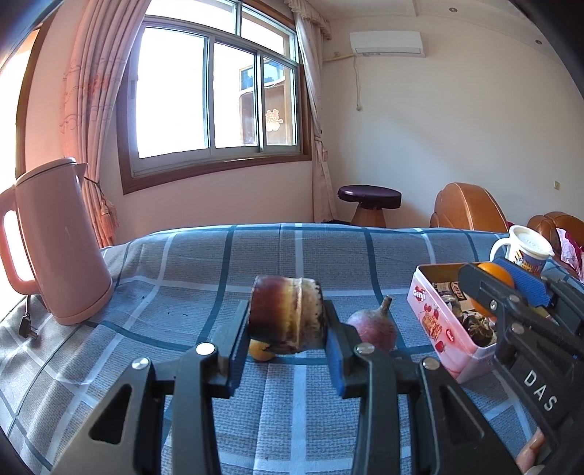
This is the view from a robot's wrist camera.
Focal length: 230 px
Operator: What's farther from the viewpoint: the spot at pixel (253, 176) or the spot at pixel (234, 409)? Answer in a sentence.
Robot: Between the spot at pixel (234, 409) and the spot at pixel (253, 176), the one that lies farther from the camera is the spot at pixel (253, 176).
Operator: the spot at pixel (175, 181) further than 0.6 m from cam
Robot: Yep
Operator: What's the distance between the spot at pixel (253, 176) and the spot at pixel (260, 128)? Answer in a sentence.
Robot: The actual distance between the spot at pixel (253, 176) and the spot at pixel (260, 128) is close to 0.43 m.
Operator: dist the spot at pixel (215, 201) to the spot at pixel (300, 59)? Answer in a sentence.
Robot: The Euclidean distance from the spot at pixel (215, 201) to the spot at pixel (300, 59) measures 1.79 m.
